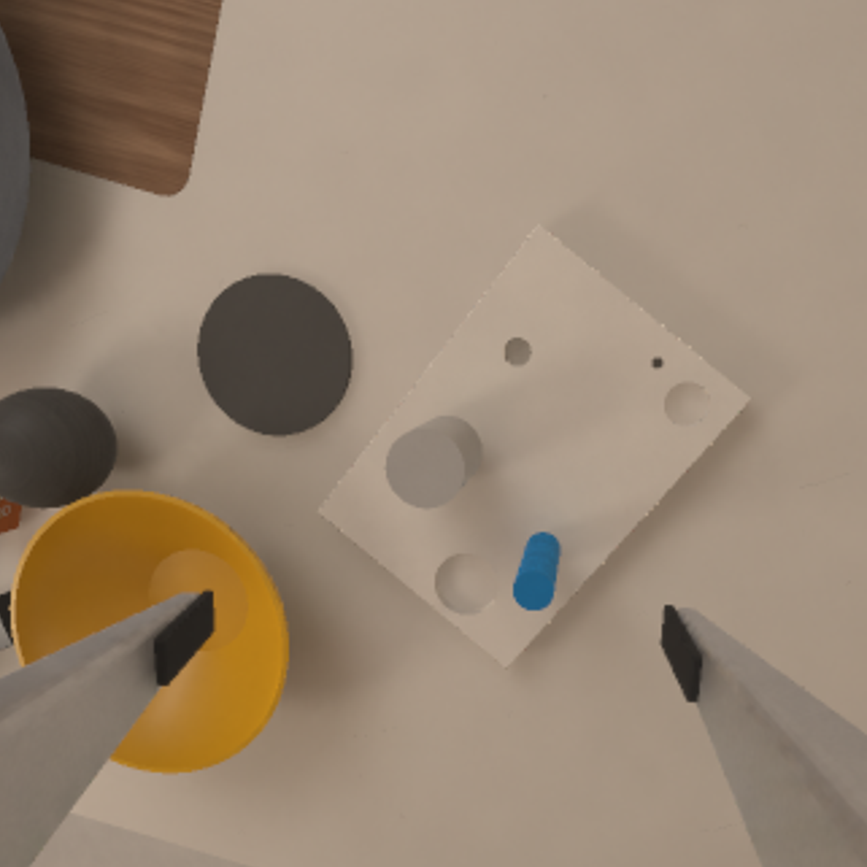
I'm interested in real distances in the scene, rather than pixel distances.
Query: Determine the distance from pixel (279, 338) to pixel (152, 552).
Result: 15 centimetres
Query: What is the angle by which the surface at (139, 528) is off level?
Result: 43 deg
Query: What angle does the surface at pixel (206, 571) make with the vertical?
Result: 89 deg
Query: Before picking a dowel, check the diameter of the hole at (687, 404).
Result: 2 centimetres
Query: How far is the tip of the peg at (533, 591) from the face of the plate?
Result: 6 centimetres
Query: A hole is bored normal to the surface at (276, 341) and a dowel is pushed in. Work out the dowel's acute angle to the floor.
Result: 90 deg
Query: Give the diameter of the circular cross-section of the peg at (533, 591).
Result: 2 centimetres
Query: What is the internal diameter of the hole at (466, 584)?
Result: 4 centimetres
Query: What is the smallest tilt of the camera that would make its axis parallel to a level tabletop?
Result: 74 deg
